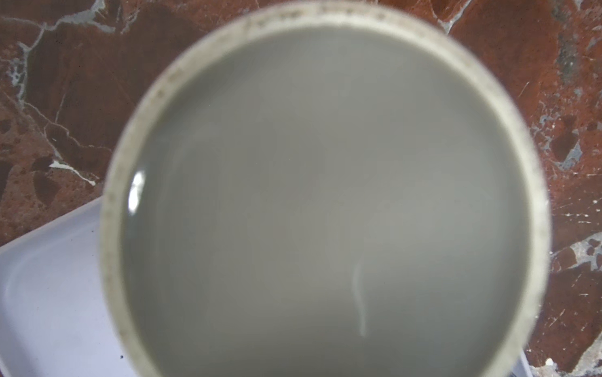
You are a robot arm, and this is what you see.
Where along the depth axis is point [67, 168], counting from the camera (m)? 0.156m
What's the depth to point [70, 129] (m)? 0.156m
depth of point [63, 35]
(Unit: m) 0.155m
